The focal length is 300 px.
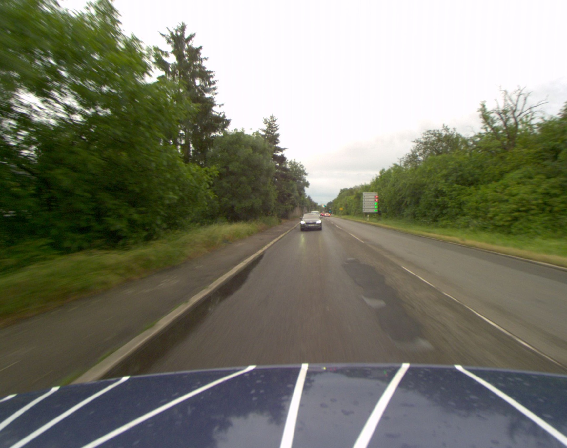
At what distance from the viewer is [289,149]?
35.3m

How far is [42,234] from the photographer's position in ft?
26.3

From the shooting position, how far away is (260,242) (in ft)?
51.7

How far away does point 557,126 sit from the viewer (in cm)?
1967

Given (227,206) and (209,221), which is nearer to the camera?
(209,221)

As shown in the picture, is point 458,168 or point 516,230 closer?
point 516,230

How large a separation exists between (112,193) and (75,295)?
606 centimetres

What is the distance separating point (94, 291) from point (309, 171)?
203 feet

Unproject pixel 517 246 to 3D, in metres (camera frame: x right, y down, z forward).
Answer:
(10.07, 0.96, 12.12)

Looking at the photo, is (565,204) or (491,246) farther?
(565,204)

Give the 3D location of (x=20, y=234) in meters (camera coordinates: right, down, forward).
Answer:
(-6.59, 0.24, 8.07)

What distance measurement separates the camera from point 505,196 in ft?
53.3

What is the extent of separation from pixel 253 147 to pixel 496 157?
17.2 meters

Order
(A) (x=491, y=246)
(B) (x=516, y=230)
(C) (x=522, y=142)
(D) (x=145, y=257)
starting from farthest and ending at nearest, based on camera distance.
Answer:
1. (C) (x=522, y=142)
2. (B) (x=516, y=230)
3. (A) (x=491, y=246)
4. (D) (x=145, y=257)

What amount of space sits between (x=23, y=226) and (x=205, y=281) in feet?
19.0

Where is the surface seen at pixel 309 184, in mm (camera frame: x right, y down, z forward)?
(6191, -9014, 67037)

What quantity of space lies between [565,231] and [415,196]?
17906mm

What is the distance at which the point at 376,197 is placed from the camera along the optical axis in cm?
4934

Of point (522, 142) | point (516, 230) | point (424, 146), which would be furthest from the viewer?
point (424, 146)

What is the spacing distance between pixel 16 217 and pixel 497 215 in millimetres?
20759

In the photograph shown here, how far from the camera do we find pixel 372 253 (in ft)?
34.6

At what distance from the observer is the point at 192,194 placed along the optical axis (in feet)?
38.5

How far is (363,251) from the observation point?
11.2m
